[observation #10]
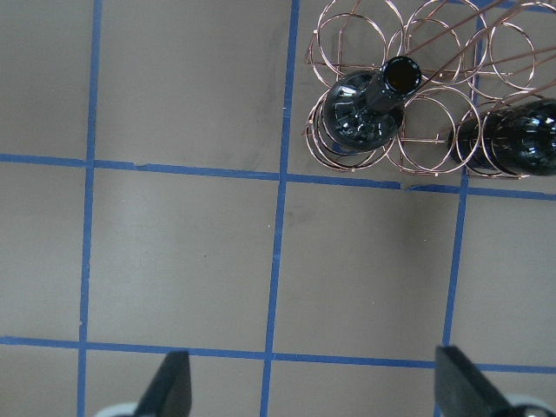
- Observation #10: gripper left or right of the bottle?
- left
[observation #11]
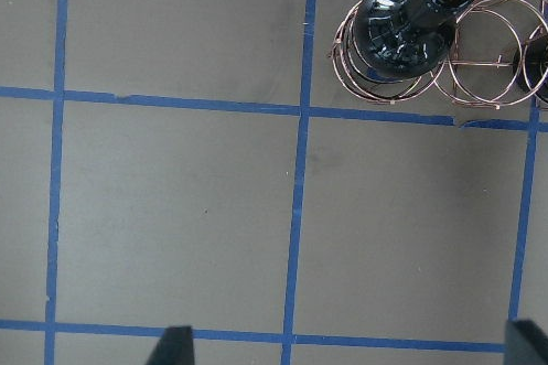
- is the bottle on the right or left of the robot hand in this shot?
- right
